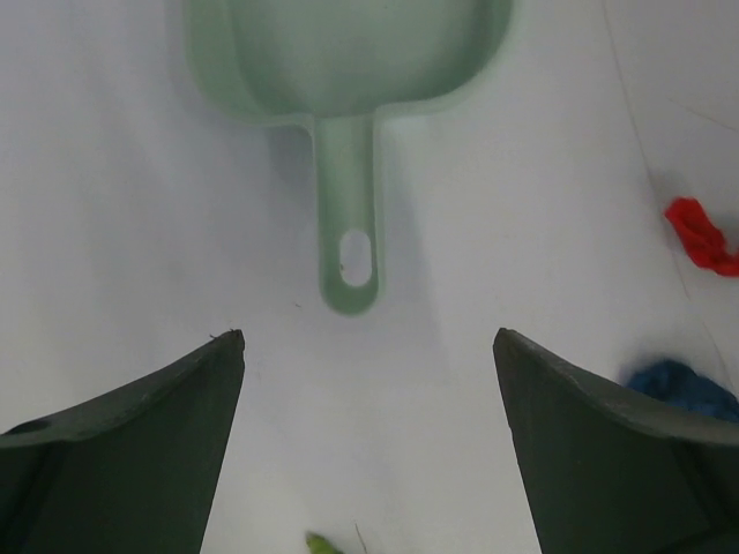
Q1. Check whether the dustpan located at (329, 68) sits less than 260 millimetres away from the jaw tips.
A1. yes

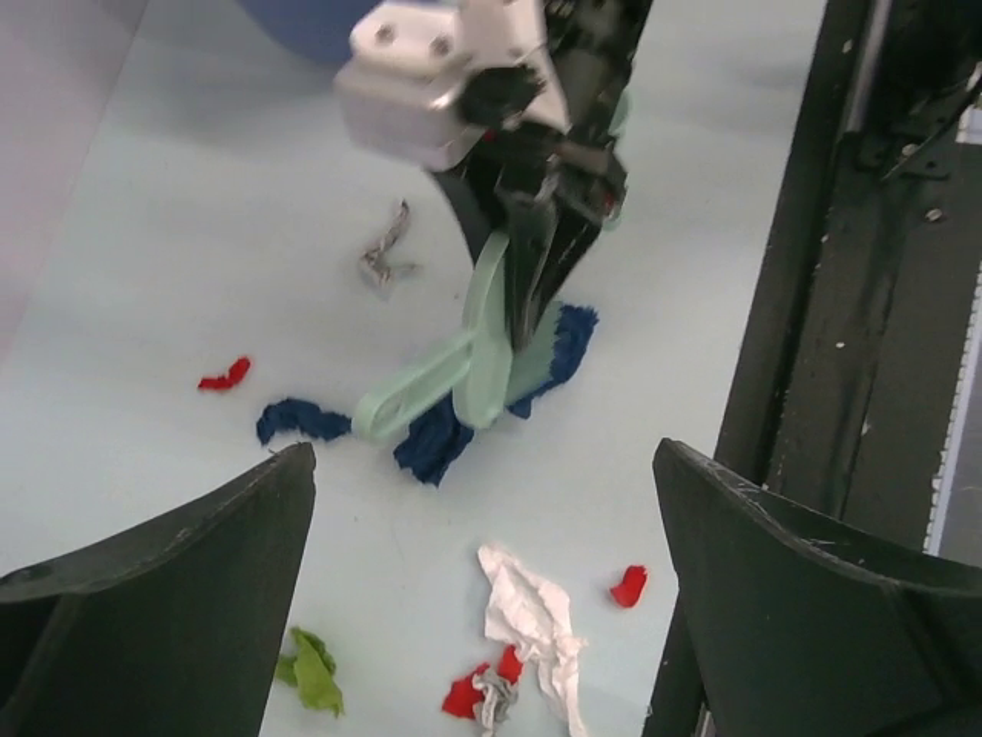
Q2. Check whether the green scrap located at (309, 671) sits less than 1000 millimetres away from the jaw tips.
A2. yes

